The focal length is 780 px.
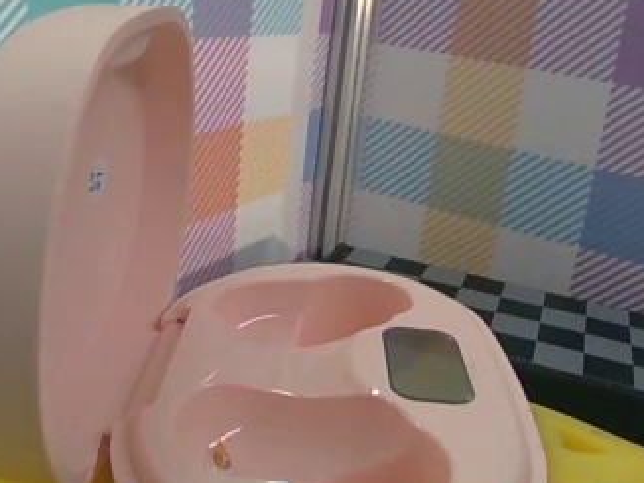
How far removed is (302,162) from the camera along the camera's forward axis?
2.954 ft

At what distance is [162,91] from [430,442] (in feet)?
0.166

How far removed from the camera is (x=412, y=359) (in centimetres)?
8.2

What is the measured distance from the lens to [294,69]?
833 millimetres

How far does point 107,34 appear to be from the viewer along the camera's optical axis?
0.208 ft

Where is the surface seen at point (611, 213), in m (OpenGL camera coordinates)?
(0.297, 0.029, -0.793)

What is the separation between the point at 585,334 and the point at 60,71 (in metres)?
0.696

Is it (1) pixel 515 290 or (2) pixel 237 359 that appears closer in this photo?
(2) pixel 237 359

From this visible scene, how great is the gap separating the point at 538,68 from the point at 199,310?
768 millimetres

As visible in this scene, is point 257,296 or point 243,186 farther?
point 243,186

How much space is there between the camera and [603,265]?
2.654ft

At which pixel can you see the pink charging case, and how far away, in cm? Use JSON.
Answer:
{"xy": [325, 448], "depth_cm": 7.2}

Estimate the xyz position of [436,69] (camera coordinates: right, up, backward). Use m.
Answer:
(0.128, 0.192, -0.853)

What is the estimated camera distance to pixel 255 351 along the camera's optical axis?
0.081 metres

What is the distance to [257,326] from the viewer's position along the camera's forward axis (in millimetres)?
97

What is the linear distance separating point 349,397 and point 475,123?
801 millimetres

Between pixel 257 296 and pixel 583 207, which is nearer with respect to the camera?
pixel 257 296

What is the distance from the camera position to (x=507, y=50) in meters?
0.806
